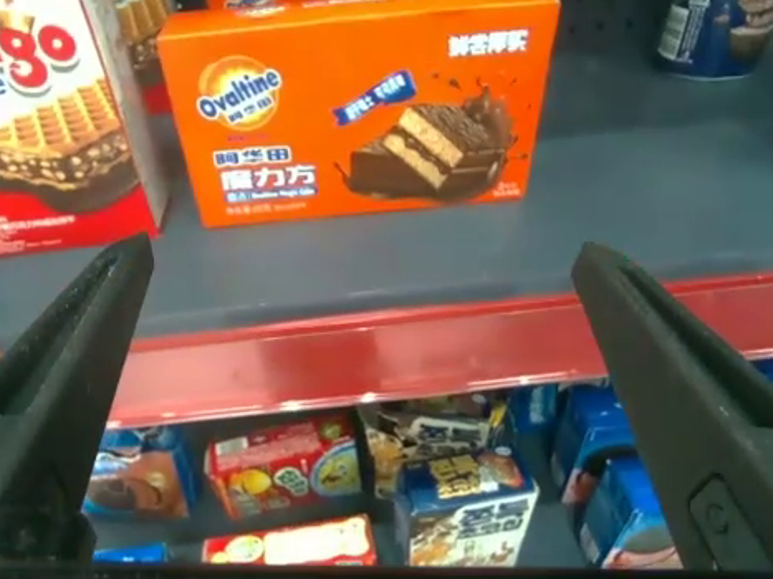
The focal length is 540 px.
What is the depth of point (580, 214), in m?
0.278
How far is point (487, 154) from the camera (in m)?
0.268
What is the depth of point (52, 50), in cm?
22.0
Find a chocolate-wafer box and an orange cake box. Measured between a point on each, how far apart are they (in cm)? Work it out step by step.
Chocolate-wafer box: at (5, 85), depth ≈ 22.6 cm
Orange cake box: at (358, 100), depth ≈ 24.7 cm
Offset across the image ≈ 15.1 cm
Depth offset = 24.7 − 22.6 = 2.1 cm
Total distance = √(offset across the image² + depth offset²) = √(15.1² + 2.1²) = 15.2 cm
